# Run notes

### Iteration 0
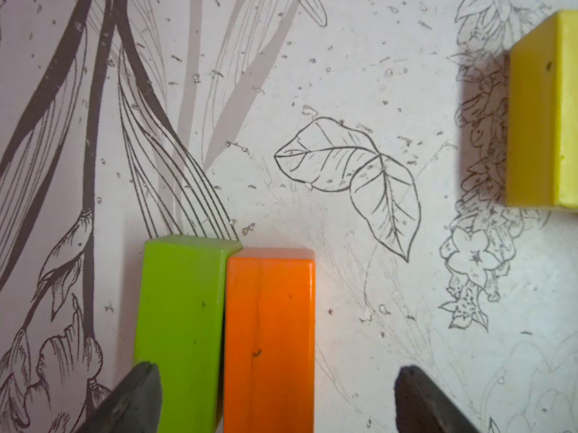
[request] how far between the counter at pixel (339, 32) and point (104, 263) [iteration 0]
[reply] My estimate is 14 cm.

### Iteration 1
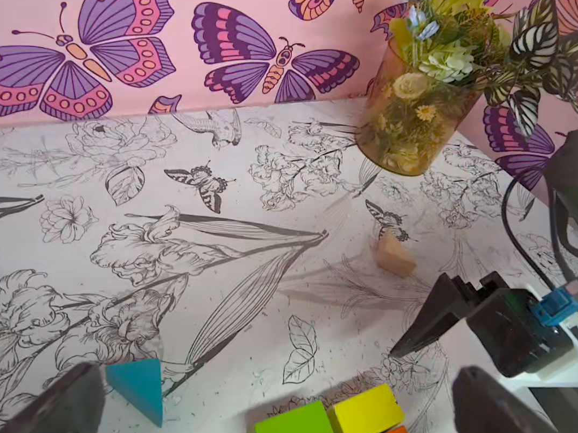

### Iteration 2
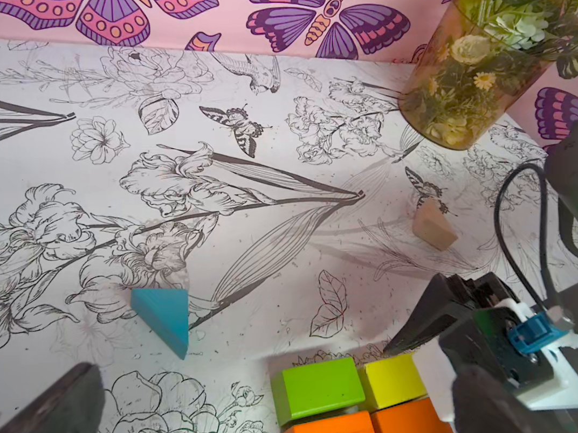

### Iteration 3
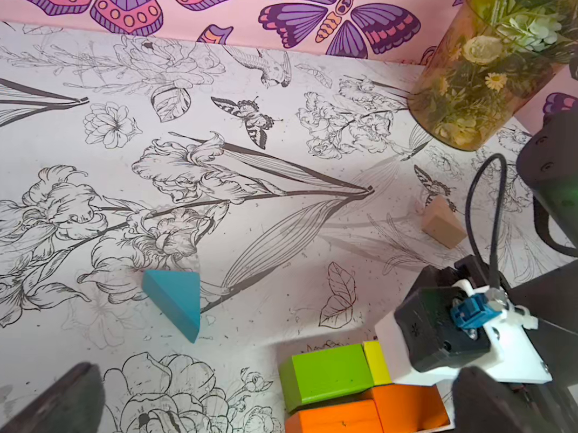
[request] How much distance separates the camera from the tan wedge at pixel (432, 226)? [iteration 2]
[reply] About 43 cm from the camera.
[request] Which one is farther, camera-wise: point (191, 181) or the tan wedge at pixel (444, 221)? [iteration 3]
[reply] the tan wedge at pixel (444, 221)
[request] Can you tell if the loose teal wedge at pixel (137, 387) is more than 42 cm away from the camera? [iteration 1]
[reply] No
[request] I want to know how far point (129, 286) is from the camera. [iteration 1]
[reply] The depth is 37 cm.
